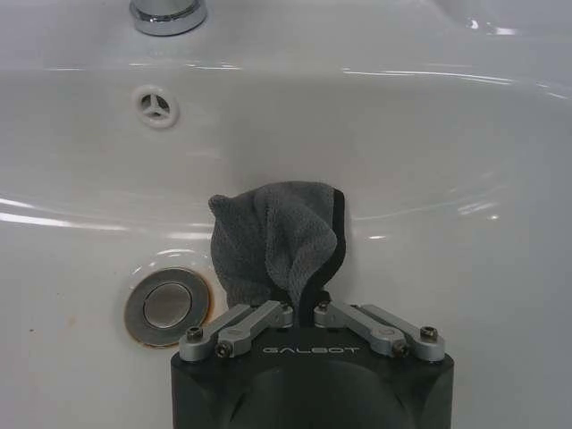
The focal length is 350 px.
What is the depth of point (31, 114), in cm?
22.6
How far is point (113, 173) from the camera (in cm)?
24.9
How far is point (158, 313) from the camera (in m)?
0.243
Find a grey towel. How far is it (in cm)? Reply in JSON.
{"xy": [279, 240], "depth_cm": 19.5}
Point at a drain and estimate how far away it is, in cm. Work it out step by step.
Pixel: (167, 303)
Endpoints: (130, 333), (201, 279)
Span in the image = sqrt((201 - 130)^2 + (333 - 279)^2) = 89 px
Actual span ≈ 5.9 cm
Depth = focal length * actual span / span in the image = 350 * 5.9 / 89 = 23.2 cm
